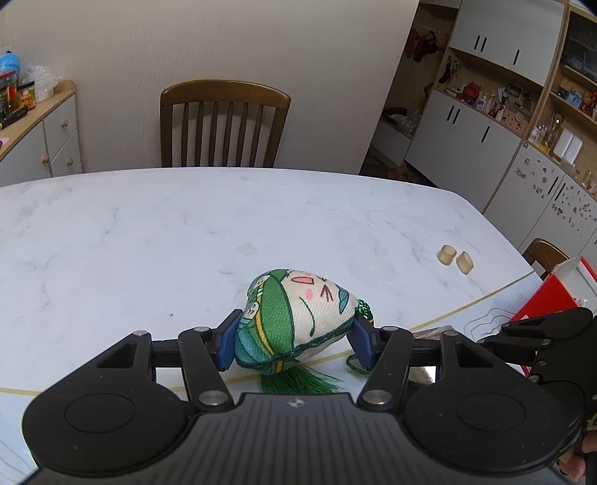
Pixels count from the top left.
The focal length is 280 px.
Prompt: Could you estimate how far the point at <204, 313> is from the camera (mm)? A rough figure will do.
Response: Its depth is about 219 mm.

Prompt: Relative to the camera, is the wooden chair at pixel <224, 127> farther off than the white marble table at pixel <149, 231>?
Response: Yep

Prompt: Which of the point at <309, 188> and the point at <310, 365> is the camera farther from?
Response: The more distant is the point at <309, 188>.

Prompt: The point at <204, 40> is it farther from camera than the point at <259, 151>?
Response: Nope

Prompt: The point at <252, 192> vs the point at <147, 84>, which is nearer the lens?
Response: Pretty sure it's the point at <252, 192>.

